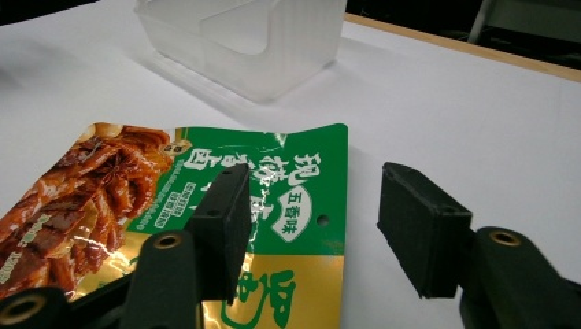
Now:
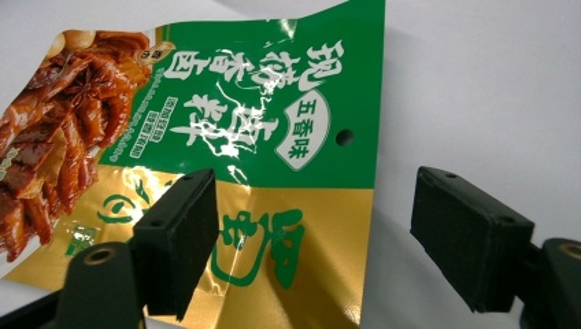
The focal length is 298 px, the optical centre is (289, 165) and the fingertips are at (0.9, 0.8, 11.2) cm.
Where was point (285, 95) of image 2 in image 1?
[278, 187]
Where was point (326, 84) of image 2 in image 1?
[309, 182]
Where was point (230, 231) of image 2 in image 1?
[236, 287]
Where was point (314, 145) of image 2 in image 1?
[301, 225]
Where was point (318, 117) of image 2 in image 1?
[303, 204]
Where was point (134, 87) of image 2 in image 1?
[158, 172]
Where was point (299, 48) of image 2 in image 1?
[288, 155]
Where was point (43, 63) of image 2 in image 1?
[73, 146]
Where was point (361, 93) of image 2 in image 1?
[333, 190]
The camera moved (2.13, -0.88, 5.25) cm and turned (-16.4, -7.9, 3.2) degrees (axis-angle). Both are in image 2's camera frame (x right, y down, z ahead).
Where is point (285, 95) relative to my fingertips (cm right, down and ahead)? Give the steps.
In image 1: (278, 187)
Lens distortion: small
With the camera's turn undone = (278, 187) rotated by (16.4, 7.9, -3.2) degrees = (318, 100)
Parallax in x = 318 - 285 = 33 px
Pixels from centre = 318 - 289 = 29 px
Depth = (focal length * move right - pixels from centre * move ahead) / parallax = (298 * 2.13 - 29 * 5.25) / 33 = (634.74 - 152.25) / 33 = 482.49 / 33 = 14.6 cm
Right of the camera = (x - centre x) * depth / focal length = (285 - 289) * 14.6 / 298 = -0.2 cm
Down from the camera = (y - centre y) * depth / focal length = (95 - 165) * 14.6 / 298 = -3.4 cm
Offset = (right, down, depth) - fingertips = (-0.2, -3.4, 14.6) - (0.9, 0.8, 11.2) = (-1.1, -4.2, 3.4) cm
Between the fingers? no
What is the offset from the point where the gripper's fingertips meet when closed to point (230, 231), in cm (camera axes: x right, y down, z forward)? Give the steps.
In image 1: (236, 287)
Lens distortion: small
With the camera's turn undone = (236, 287) rotated by (16.4, 7.9, -3.2) degrees = (284, 196)
Parallax in x = 284 - 230 = 54 px
Pixels from centre = 284 - 289 = -5 px
Depth = (focal length * move right - pixels from centre * move ahead) / parallax = (298 * 2.13 - (-5) * 5.25) / 54 = (634.74 - (-26.25)) / 54 = 660.99 / 54 = 12.2 cm
Right of the camera = (x - centre x) * depth / focal length = (230 - 289) * 12.2 / 298 = -2.4 cm
Down from the camera = (y - centre y) * depth / focal length = (231 - 165) * 12.2 / 298 = 2.7 cm
Offset = (right, down, depth) - fingertips = (-2.4, 2.7, 12.2) - (0.9, 0.8, 11.2) = (-3.3, 1.9, 1.0) cm
Between the fingers? no
